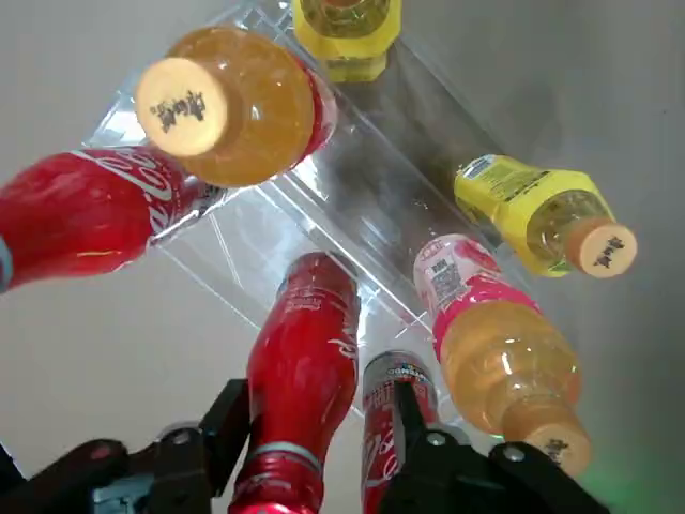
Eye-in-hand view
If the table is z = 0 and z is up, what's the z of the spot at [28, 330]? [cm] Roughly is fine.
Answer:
Its height is 0 cm.
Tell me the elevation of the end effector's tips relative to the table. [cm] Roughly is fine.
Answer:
The tips are 29 cm up.
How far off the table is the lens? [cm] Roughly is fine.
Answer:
The camera is at 42 cm.
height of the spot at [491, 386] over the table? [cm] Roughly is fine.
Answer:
Its height is 26 cm.
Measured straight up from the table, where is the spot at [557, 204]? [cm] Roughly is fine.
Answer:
Its height is 18 cm.
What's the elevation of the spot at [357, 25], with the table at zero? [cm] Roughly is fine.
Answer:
Its height is 19 cm.
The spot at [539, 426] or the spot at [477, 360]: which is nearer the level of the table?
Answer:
It's the spot at [477, 360].
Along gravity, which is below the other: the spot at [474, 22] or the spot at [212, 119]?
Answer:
It's the spot at [474, 22].
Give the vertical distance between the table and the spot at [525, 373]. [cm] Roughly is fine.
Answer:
Its height is 26 cm.
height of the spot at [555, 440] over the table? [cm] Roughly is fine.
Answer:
It's 29 cm up.
